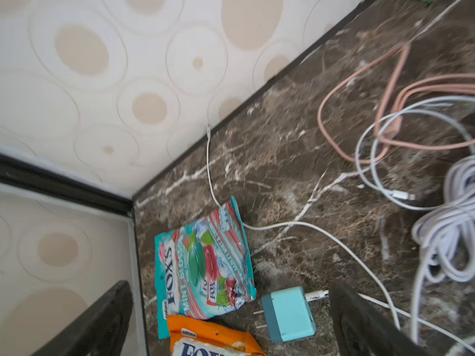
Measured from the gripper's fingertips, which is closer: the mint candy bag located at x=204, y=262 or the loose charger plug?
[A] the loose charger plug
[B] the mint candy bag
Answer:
[A] the loose charger plug
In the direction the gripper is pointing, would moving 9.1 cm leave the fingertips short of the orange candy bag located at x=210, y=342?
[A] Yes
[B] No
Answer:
[B] No
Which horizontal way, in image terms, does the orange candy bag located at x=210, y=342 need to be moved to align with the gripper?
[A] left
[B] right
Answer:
[B] right
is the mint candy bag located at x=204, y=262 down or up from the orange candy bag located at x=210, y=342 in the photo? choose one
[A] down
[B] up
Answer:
[B] up
